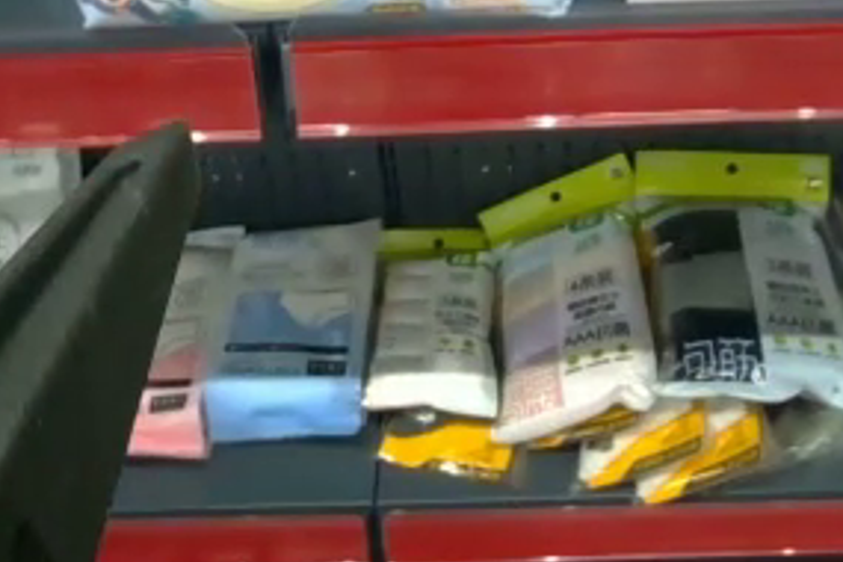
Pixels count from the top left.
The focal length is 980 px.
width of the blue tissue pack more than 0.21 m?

No.

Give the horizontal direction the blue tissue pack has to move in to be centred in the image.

Right.

